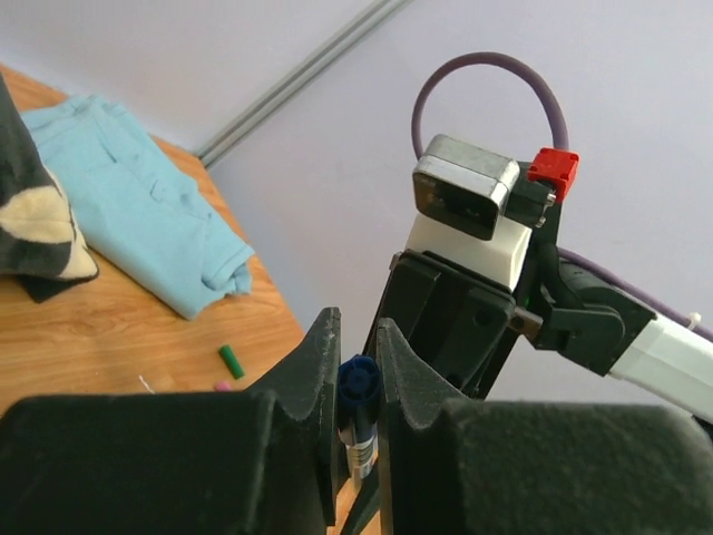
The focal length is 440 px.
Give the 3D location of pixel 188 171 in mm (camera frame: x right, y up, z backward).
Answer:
(-302, 173, -748)

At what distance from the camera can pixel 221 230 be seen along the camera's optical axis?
63.0 cm

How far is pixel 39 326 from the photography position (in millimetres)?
328

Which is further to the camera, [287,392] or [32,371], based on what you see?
[32,371]

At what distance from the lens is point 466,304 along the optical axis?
7.83 inches

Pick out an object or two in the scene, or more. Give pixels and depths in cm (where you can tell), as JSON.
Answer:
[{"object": "dark blue pen cap", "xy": [360, 385], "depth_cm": 11.4}, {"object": "barrel", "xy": [359, 451]}]

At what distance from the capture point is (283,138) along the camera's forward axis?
0.842m

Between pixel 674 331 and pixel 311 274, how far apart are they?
60.6cm

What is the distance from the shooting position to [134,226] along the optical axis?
1.510 feet

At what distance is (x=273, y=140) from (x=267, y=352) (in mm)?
442

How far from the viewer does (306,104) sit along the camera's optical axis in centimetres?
83.3

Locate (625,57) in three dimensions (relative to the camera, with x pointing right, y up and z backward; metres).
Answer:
(0.422, 0.344, -0.691)

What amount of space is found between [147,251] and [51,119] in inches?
6.49

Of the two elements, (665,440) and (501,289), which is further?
(501,289)

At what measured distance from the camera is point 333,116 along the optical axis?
818 millimetres

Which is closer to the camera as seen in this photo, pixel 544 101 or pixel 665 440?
pixel 665 440

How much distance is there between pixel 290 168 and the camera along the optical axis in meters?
0.836

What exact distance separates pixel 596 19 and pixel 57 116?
79.0cm
